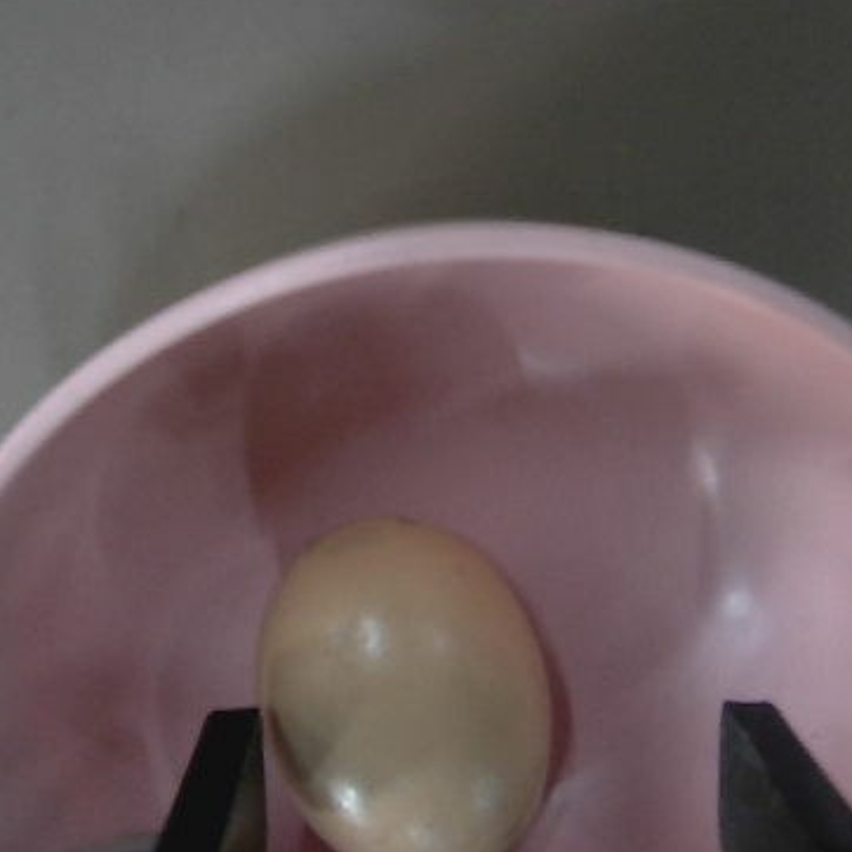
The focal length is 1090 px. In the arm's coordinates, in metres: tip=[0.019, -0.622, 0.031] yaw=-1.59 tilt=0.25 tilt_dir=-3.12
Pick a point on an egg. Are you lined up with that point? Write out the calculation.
Egg: pixel (405, 697)
Spot straight below the gripper: (486, 759)
Error right in the picture ≈ -0.011 m
Error up in the picture ≈ 0.017 m
Picture right, in the arm's axes = (cos(yaw), sin(yaw)) = (cos(-1.59), sin(-1.59)) = (-0.019, -1.000)
Picture up, in the arm's axes = (-sin(yaw), cos(yaw)) = (1.000, -0.019)
Move = error right * picture right + error up * picture up = -0.011 * (-0.019, -1.000) + 0.017 * (1.000, -0.019) = (0.017, 0.011) m
Goal = tip + move = (0.019, -0.622) + (0.017, 0.011) = (0.036, -0.611) m
Distance to move = sqrt(0.017^2 + 0.011^2) = 0.02025 m
Lined up (within 0.02 m)? 0.02025 >= 0.02, so no
